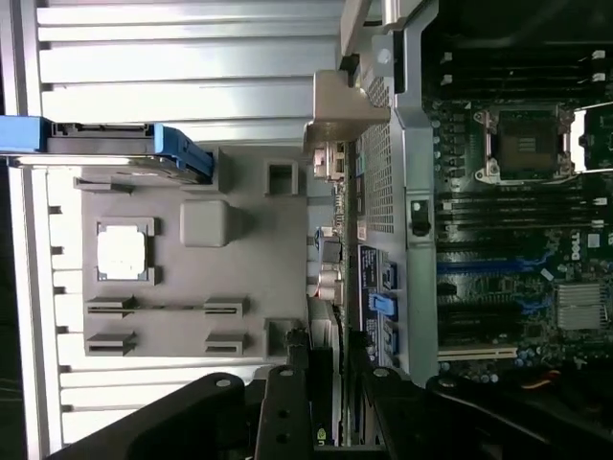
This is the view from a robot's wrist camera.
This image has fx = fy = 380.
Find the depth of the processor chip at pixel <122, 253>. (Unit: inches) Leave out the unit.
13.6
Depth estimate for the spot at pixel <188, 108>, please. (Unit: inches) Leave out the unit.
14.3
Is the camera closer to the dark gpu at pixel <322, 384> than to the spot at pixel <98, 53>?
yes
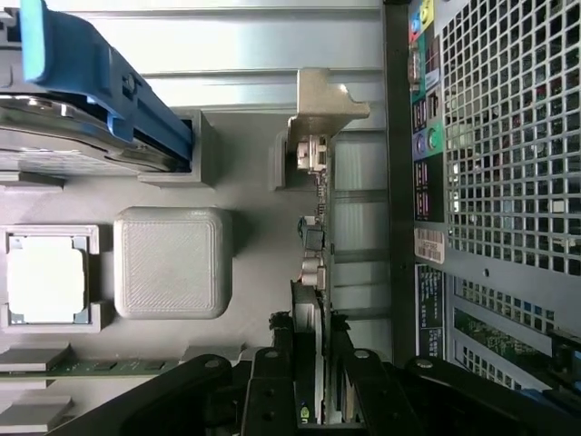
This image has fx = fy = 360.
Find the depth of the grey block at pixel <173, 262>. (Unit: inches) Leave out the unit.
3.4
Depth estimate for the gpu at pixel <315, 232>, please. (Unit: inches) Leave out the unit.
6.0
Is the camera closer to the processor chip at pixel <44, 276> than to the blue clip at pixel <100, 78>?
no
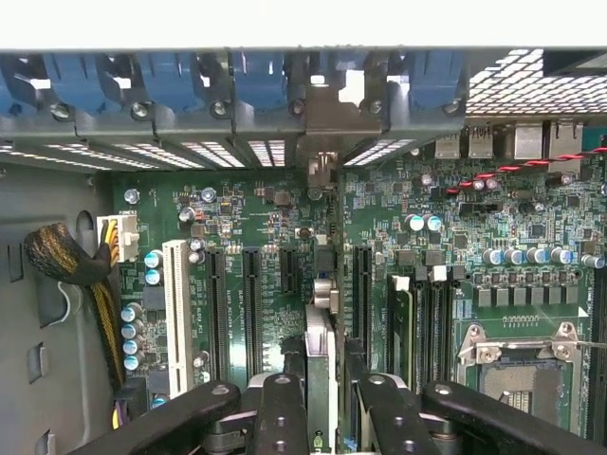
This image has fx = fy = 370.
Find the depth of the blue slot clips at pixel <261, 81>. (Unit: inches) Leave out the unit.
3.2
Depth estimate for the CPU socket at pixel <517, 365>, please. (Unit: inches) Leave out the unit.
8.4
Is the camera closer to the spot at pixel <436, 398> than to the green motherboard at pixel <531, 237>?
yes
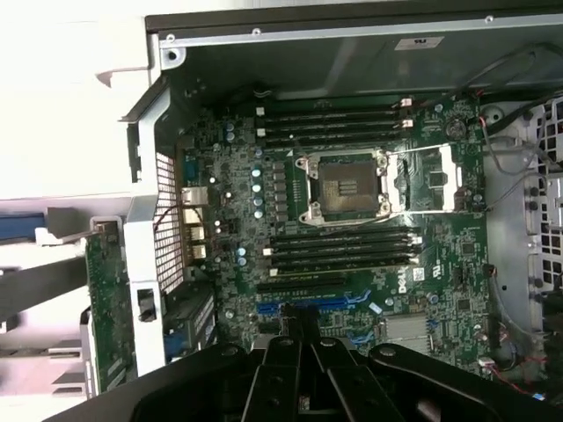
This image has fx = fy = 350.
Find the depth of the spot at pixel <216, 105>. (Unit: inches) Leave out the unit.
13.3
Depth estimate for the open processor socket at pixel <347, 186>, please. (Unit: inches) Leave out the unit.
13.5
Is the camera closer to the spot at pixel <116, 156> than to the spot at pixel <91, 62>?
no
